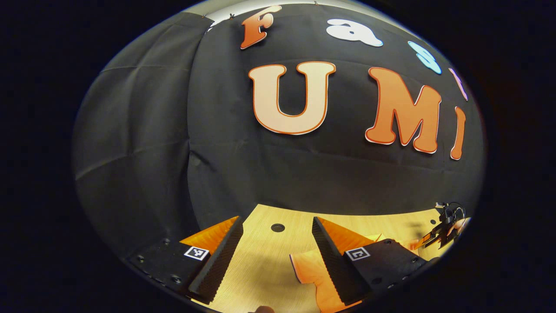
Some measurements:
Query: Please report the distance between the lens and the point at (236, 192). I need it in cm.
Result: The distance between the camera and the point at (236, 192) comes out to 60.4 cm.
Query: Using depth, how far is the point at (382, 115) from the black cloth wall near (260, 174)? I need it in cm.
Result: The point at (382, 115) and the black cloth wall near (260, 174) are 55.7 cm apart.
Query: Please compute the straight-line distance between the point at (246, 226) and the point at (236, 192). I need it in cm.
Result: In the real scene, the point at (246, 226) and the point at (236, 192) are separated by 18.2 cm, point to point.
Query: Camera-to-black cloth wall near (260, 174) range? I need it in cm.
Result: Relative to the camera, the black cloth wall near (260, 174) sits at a depth of 60.9 cm.
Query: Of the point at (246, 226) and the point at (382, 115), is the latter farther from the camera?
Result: no
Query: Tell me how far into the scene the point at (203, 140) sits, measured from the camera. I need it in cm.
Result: The point at (203, 140) lies at roughly 51.6 cm from the camera.
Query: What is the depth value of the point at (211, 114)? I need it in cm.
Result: The camera sees the point at (211, 114) at a depth of 50.3 cm.
